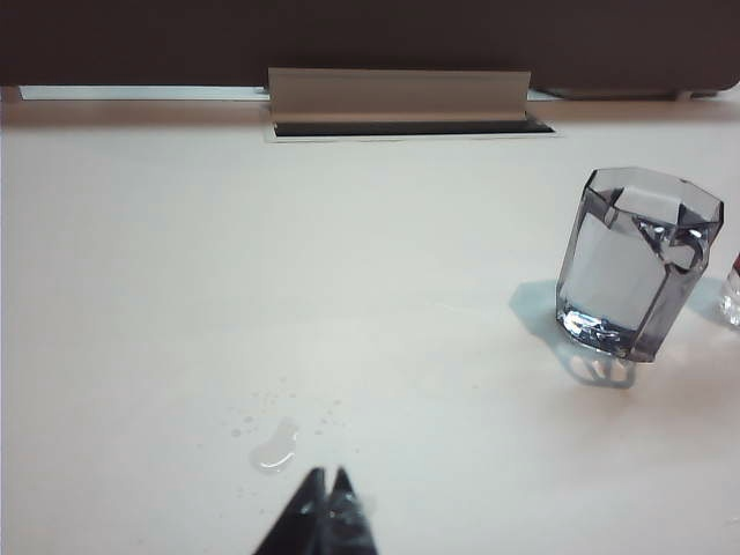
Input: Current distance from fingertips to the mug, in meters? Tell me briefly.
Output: 0.258 meters.
